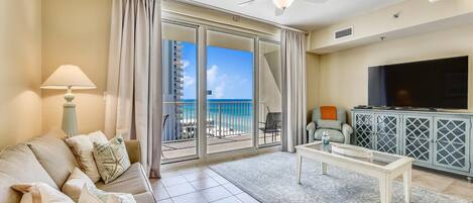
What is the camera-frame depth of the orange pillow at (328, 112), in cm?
440.2
